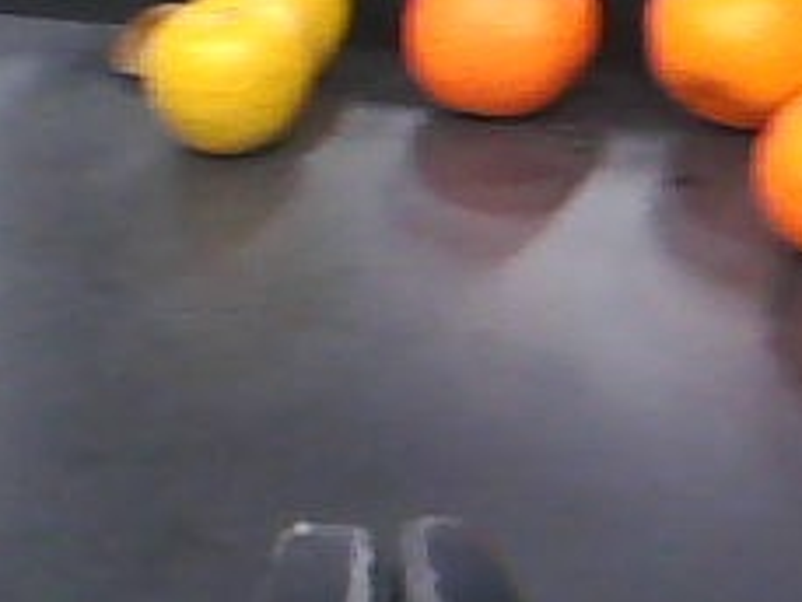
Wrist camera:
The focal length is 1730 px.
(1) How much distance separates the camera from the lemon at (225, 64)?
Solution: 34 inches.
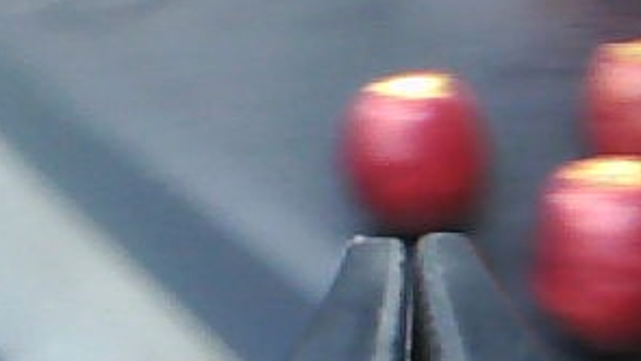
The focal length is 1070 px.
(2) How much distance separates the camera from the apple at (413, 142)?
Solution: 21 inches.
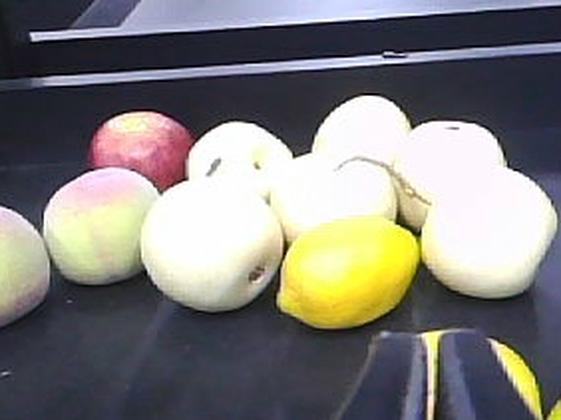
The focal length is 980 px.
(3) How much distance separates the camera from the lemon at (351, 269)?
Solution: 23 inches.
